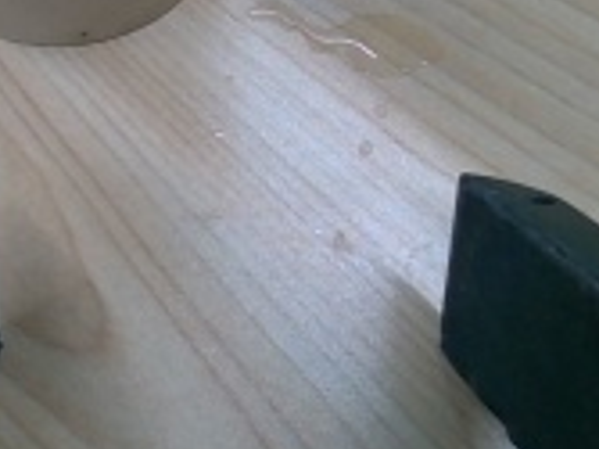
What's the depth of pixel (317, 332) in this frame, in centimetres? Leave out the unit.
11
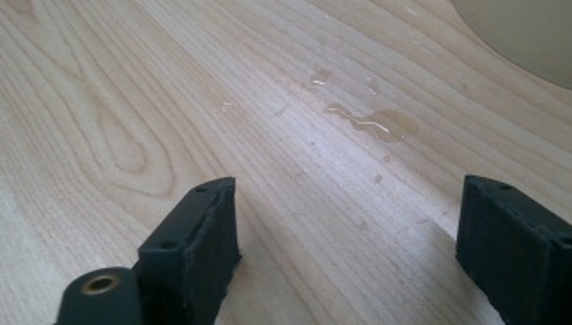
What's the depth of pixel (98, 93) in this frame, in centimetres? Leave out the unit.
14
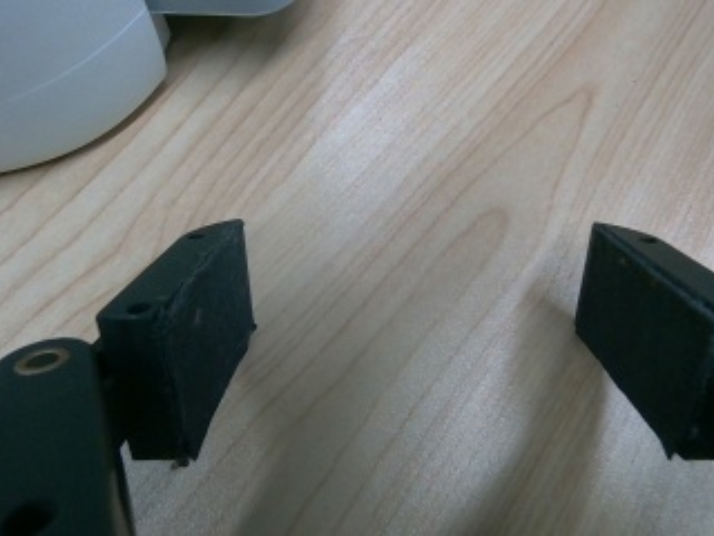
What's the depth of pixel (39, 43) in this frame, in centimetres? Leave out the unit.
10
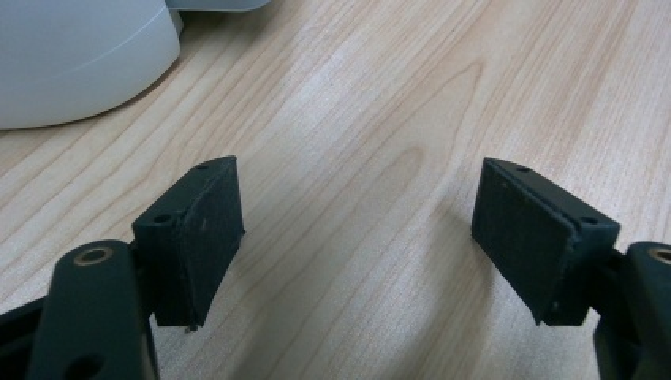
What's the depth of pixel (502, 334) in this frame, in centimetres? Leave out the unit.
9
